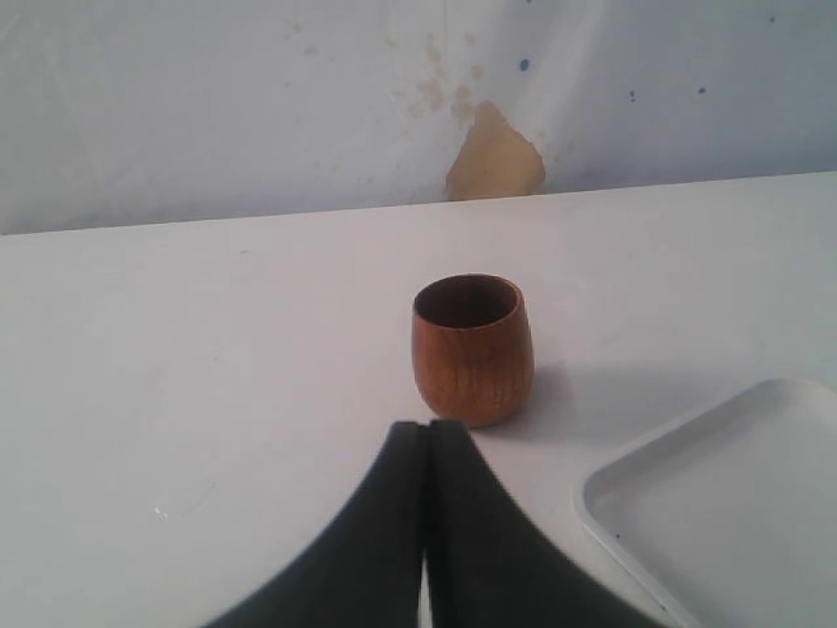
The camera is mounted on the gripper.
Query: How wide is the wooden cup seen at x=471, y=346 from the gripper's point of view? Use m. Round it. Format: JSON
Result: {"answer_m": 0.07}
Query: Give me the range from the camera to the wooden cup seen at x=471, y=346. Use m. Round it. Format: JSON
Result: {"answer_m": 0.36}
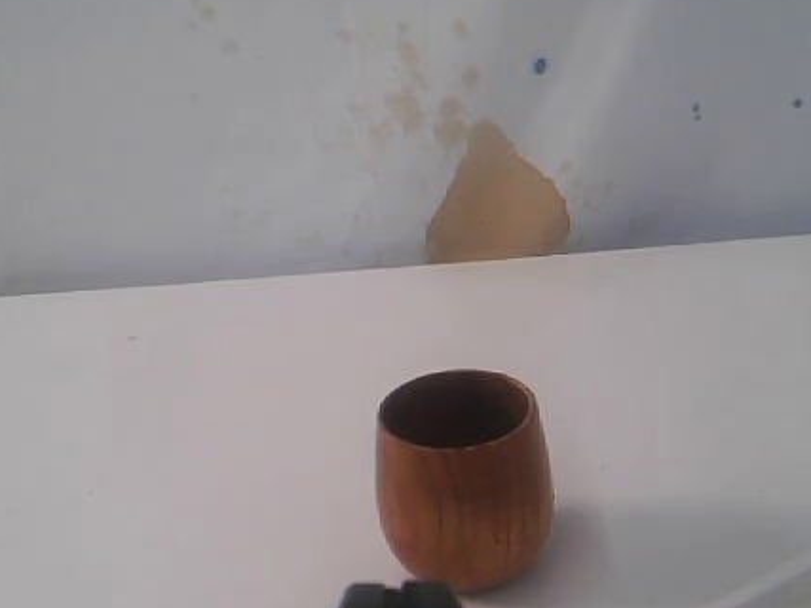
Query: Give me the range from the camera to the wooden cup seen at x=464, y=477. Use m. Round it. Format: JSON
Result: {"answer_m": 0.36}
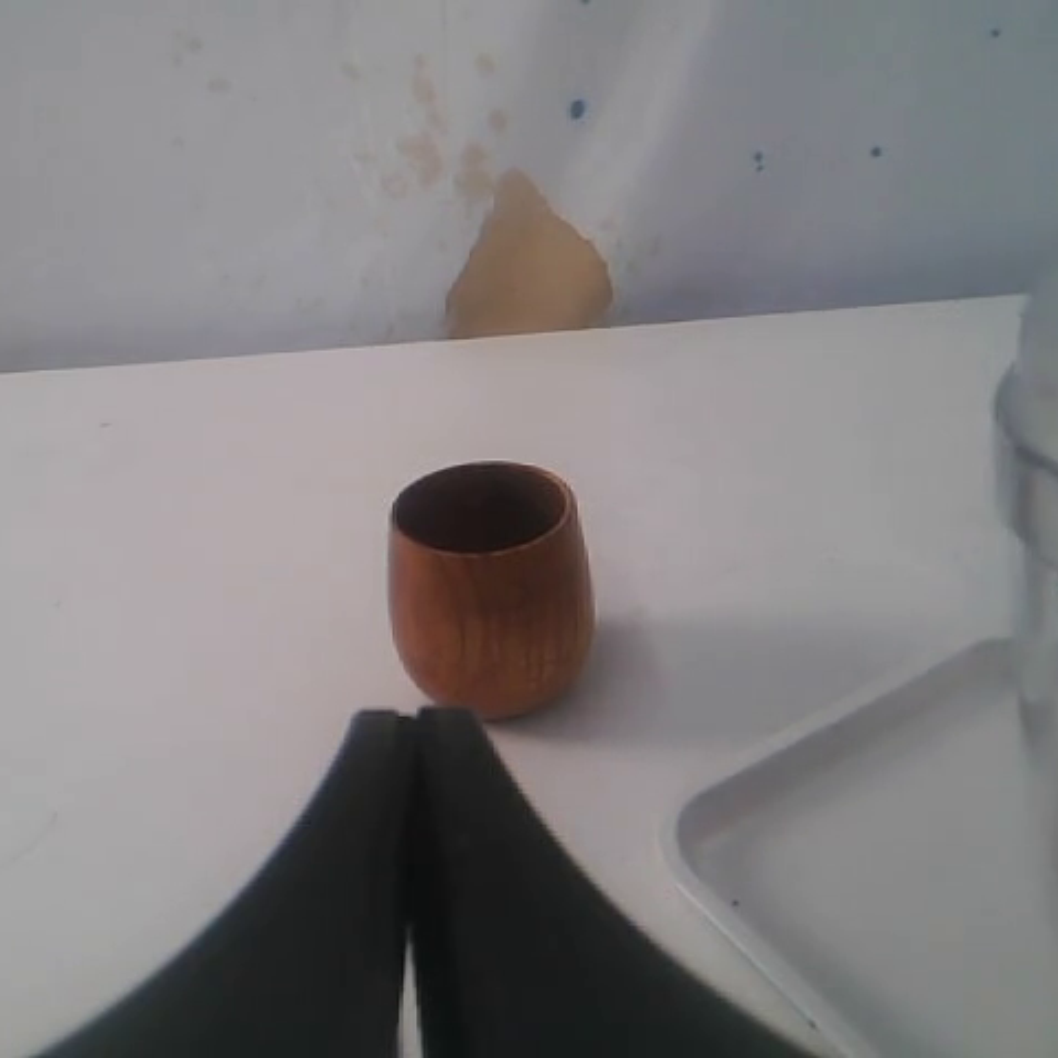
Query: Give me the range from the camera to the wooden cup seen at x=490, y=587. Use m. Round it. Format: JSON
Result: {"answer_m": 0.36}
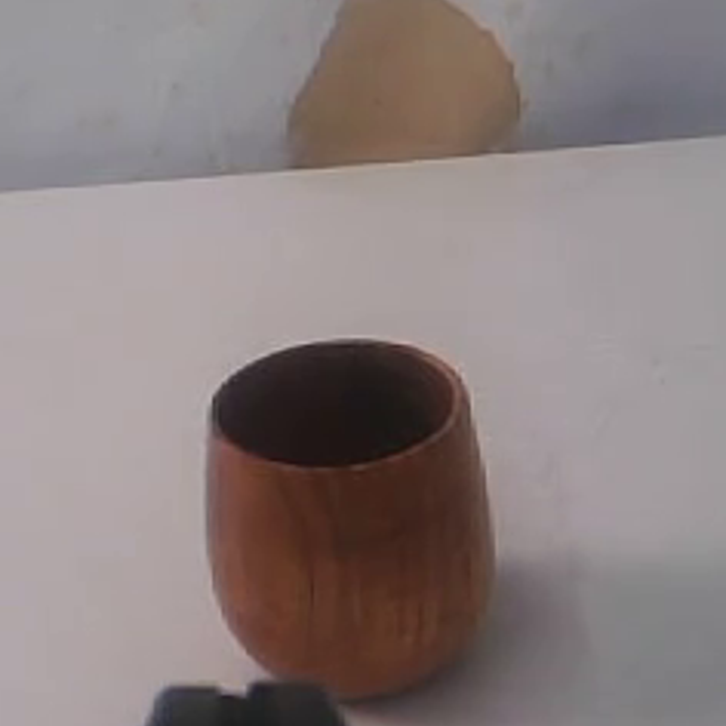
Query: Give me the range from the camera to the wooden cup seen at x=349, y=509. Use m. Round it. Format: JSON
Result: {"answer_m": 0.36}
